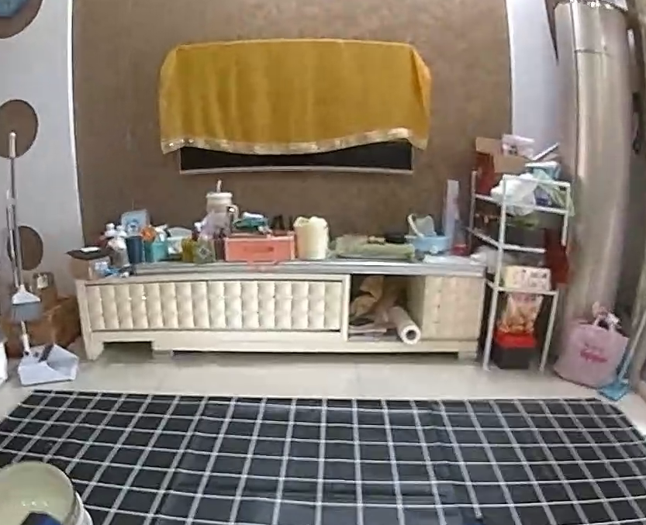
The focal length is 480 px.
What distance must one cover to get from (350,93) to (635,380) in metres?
1.81

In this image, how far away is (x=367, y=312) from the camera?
6.986ft

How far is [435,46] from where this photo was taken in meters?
2.07

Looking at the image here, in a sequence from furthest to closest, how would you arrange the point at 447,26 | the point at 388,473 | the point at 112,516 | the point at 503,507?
the point at 447,26 → the point at 388,473 → the point at 503,507 → the point at 112,516

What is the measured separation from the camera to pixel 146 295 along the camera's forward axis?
1.88m

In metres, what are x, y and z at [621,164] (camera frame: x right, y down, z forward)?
(1.326, -0.520, 1.796)

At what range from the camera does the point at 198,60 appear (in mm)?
1962

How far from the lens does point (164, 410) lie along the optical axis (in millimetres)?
725

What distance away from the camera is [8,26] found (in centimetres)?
187.6

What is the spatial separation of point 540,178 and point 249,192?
127.7cm

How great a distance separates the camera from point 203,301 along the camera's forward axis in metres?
1.90

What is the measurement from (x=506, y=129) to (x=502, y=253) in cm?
69.8

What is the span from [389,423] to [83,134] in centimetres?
206.4

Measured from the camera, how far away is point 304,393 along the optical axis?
168.8cm

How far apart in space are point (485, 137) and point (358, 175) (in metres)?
0.66

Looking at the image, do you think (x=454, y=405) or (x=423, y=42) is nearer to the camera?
(x=454, y=405)

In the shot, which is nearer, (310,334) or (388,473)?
(388,473)

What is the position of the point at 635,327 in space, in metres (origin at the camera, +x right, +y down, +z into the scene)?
(1.451, 0.197, 1.840)

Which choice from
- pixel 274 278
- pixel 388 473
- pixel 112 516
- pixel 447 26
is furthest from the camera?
pixel 447 26

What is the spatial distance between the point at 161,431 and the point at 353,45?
1.87 meters

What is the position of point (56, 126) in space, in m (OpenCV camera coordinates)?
(-1.263, -0.752, 2.027)

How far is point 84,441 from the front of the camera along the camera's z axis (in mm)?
618

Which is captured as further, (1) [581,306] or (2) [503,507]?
(1) [581,306]
